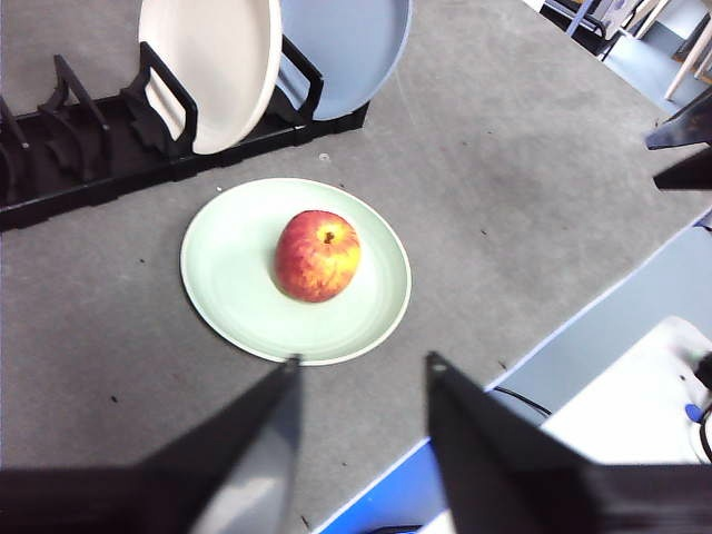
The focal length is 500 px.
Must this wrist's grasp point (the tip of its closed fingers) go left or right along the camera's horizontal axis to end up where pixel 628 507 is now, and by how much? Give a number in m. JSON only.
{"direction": "right", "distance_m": 0.027}

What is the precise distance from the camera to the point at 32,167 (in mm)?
433

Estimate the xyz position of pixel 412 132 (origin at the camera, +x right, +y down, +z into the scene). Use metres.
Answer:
(0.061, -0.170, 0.637)

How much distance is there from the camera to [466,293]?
1.666ft

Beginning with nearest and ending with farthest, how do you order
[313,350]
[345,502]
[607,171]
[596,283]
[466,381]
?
[466,381] < [345,502] < [313,350] < [596,283] < [607,171]

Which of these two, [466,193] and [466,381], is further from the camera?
[466,193]

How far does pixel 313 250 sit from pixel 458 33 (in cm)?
58.6

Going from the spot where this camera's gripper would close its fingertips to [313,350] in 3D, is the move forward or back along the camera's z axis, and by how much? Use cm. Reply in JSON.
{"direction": "forward", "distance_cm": 28.6}

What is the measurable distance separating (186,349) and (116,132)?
0.241m

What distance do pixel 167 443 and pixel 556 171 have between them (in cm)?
56.1

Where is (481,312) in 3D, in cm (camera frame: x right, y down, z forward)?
(11.5, 4.4, 49.8)

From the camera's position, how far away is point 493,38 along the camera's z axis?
0.846 metres

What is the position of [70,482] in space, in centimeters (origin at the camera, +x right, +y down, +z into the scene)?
(-3.2, 2.4, 5.6)

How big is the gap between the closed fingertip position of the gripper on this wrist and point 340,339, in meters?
0.301

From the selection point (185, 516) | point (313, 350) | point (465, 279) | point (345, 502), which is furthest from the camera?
point (465, 279)

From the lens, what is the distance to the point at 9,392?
348 mm

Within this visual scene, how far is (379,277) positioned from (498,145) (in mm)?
305

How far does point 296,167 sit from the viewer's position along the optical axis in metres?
0.548

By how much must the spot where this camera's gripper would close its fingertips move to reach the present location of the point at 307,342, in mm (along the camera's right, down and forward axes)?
(-47, 36, 290)

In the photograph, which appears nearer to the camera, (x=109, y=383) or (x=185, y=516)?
(x=185, y=516)

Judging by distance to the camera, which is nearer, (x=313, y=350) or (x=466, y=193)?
(x=313, y=350)

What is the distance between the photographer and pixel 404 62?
730mm

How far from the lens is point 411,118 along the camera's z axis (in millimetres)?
656

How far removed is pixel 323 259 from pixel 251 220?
0.107 m

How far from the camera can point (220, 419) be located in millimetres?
94

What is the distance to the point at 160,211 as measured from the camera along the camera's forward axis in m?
0.468

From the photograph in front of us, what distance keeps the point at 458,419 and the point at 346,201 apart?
426mm
